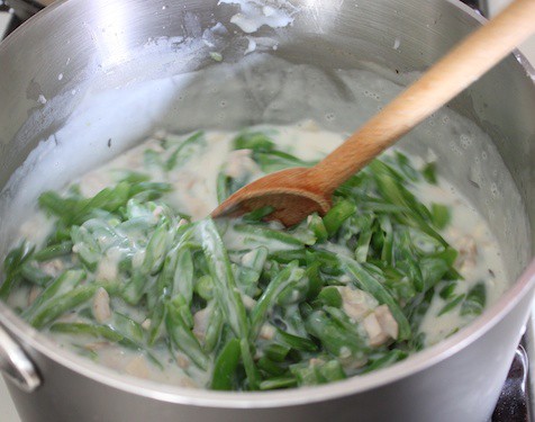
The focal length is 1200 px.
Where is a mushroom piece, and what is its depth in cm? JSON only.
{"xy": [387, 321], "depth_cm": 53.4}
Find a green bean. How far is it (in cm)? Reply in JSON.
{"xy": [224, 279], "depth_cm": 54.9}
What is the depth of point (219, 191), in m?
0.627
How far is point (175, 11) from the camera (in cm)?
61.4
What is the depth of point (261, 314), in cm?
53.7
